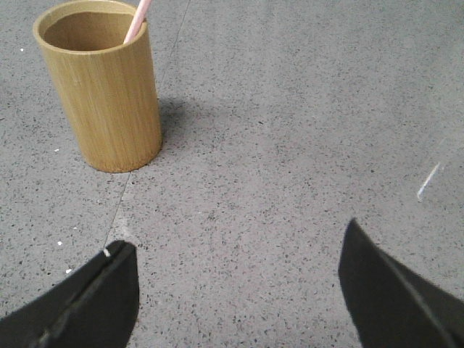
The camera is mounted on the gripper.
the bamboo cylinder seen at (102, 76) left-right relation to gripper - left
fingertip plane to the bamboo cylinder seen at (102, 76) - 0.172 m
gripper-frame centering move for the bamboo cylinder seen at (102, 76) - left by 0.098 m, up by 0.040 m
